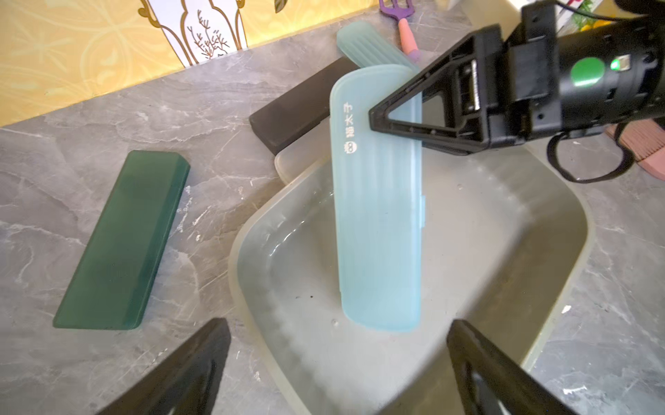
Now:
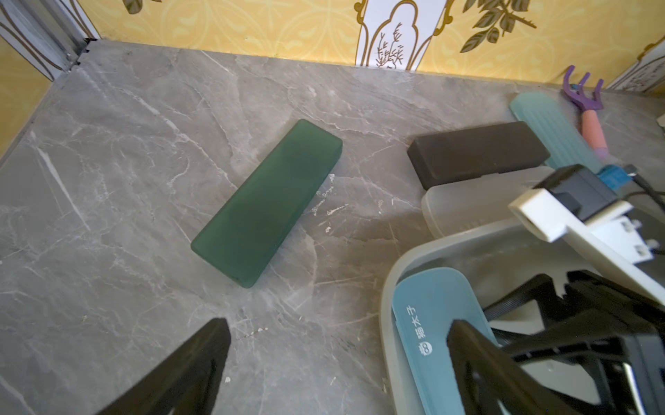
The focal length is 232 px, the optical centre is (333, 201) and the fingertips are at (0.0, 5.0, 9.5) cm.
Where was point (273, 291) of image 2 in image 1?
[162, 316]
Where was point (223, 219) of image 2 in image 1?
[79, 283]
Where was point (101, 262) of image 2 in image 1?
out of view
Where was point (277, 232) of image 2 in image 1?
[140, 267]
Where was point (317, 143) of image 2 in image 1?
[155, 166]
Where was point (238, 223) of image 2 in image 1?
[96, 280]
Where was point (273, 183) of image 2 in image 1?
[121, 225]
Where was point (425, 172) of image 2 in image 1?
[268, 143]
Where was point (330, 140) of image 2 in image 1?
[167, 157]
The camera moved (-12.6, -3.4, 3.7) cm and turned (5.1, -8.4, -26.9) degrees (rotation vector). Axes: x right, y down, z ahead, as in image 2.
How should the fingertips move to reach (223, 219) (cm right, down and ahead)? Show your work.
Same point in image 1: (79, 283)
Lens distortion: small
Corrected for the turn = (79, 283) rotated by (-5.1, 8.4, 26.9) degrees = (129, 190)
Parallax in x = 129 - 223 = -94 px
Pixels from centre = 129 - 333 = -204 px
Depth = (focal length * move right - pixels from centre * move ahead) / parallax = (232 * (-12.6) - (-204) * 3.7) / (-94) = (-2923.2 - (-754.8)) / (-94) = -2168.4 / (-94) = 23.1 cm
Right of the camera ~ -11.0 cm
Down from the camera ~ 1.6 cm
From the fingertips = (right, down, depth) - fingertips = (-11.0, 1.6, 23.1) - (0.0, 5.0, 9.5) = (-11.0, -3.4, 13.6) cm
If I closed now, would that point be between the fingertips? no
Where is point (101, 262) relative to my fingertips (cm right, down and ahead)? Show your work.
Same point in image 1: out of view, so can't triangulate
Estimated depth ~ 23.1 cm
Right of the camera ~ -23.2 cm
Down from the camera ~ 5.7 cm
From the fingertips = (right, down, depth) - fingertips = (-23.2, 5.7, 23.1) - (0.0, 5.0, 9.5) = (-23.2, 0.7, 13.6) cm
If I closed now, would that point be between the fingertips? no
